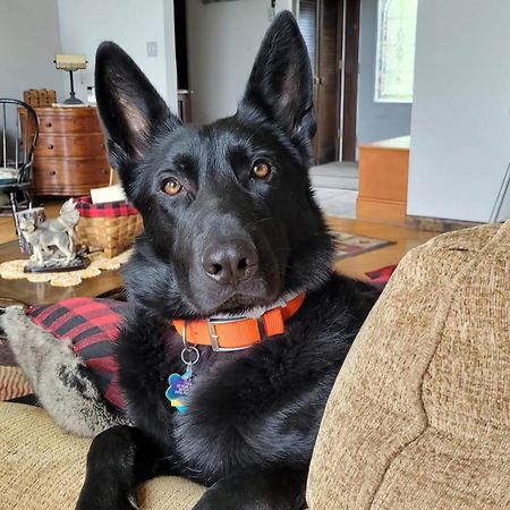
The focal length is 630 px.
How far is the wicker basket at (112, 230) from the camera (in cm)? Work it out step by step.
Opposite edges: (76, 228), (142, 228)
True size ~ 25.6 cm
Size in the image = 142 - 76 = 66 px
Distance from the camera = focal length * true size / size in the image = 630 * 25.6 / 66 = 244.4 cm
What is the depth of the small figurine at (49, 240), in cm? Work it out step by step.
Opposite edges: (68, 199), (80, 269)
True size ~ 26.2 cm
Size in the image = sqrt((80 - 68)**2 + (269 - 199)**2) = 71 px
Distance from the camera = focal length * true size / size in the image = 630 * 26.2 / 71 = 232.5 cm
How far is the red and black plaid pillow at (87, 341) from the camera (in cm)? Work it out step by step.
Opposite edges: (29, 307), (124, 409)
True size ~ 31.1 cm
Size in the image = sqrt((124 - 29)**2 + (409 - 307)**2) = 139 px
Distance from the camera = focal length * true size / size in the image = 630 * 31.1 / 139 = 141.0 cm
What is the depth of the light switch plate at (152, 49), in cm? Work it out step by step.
Opposite edges: (152, 41), (152, 57)
True size ~ 13.9 cm
Size in the image = 57 - 41 = 16 px
Distance from the camera = focal length * true size / size in the image = 630 * 13.9 / 16 = 547.3 cm
